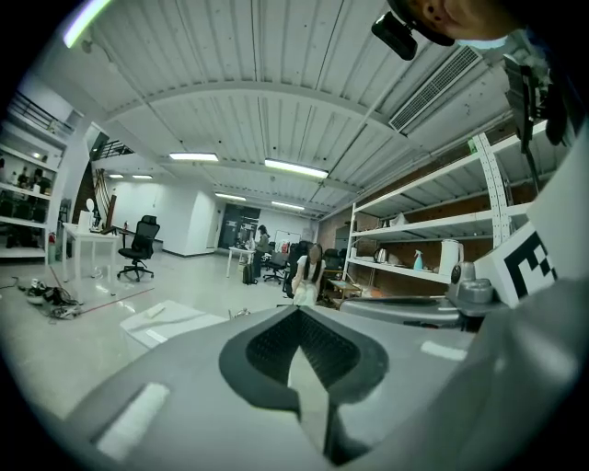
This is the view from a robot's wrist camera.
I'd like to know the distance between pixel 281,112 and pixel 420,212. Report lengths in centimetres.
232.5cm.
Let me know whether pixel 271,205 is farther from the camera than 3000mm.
Yes.
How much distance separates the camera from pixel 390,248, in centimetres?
197.9cm.
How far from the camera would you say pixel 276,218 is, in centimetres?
560.6cm.
